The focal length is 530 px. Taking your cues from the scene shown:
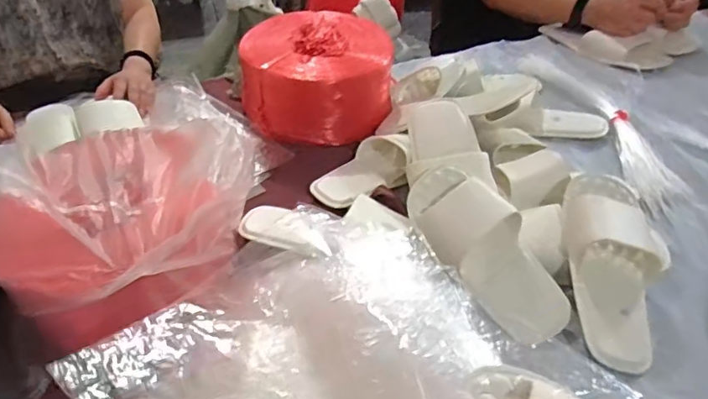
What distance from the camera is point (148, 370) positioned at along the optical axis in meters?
0.400

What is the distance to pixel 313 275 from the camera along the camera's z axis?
565 mm

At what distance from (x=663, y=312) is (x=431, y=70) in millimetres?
514

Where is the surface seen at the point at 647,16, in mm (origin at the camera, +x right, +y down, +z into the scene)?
(510, -318, 998)

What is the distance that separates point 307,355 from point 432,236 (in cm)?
23.0

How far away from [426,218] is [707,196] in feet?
1.285

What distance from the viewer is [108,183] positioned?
0.580m

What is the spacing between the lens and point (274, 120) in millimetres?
859

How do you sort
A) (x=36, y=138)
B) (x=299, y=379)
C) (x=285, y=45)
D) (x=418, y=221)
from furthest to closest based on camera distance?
(x=285, y=45) → (x=36, y=138) → (x=418, y=221) → (x=299, y=379)

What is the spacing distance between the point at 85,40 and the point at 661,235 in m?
1.069

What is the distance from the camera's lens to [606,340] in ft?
1.885

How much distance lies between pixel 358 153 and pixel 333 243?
25.0cm

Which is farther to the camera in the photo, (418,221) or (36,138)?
(36,138)

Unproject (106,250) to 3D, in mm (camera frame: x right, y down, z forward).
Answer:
(-243, 50, 503)

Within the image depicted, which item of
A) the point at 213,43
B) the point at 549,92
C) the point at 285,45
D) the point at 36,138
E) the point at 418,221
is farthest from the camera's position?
the point at 213,43

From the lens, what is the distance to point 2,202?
1.619 ft

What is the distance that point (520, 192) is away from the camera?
0.706 m

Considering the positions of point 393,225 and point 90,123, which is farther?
point 90,123

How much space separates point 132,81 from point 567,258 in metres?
0.758

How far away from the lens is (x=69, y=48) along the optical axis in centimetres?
101.0

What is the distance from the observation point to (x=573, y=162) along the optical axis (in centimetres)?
82.0

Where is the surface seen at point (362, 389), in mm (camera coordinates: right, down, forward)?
(7, 163, 452)

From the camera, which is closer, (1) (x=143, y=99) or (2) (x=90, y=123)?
(2) (x=90, y=123)
